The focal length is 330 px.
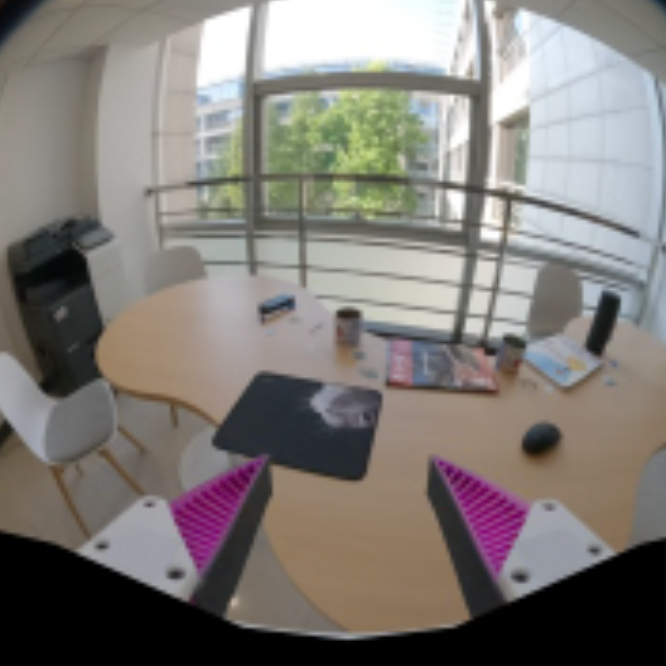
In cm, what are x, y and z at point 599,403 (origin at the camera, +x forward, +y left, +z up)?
(63.6, -69.3, -18.0)

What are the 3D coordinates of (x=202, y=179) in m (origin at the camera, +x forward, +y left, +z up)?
(2.145, 0.983, 1.142)

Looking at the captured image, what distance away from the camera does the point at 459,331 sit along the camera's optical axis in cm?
220.9

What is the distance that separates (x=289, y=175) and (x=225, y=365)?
1593mm

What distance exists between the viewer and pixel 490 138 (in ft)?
5.162

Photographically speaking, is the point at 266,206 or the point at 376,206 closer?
the point at 376,206

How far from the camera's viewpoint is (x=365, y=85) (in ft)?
5.401

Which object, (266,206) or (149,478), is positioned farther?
(266,206)

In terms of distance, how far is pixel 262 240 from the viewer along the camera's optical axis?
2314 millimetres

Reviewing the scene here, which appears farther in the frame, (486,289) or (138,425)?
(486,289)

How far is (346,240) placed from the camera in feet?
6.924

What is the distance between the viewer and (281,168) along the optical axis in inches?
81.94

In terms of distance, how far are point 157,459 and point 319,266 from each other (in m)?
1.562

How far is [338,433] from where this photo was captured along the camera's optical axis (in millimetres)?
612

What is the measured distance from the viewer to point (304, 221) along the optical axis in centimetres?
213.1

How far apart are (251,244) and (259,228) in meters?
0.124

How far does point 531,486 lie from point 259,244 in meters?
2.271

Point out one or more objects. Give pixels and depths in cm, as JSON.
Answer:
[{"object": "dark mat", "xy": [300, 421], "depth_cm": 63.8}, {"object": "mouse", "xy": [543, 440], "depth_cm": 52.3}]
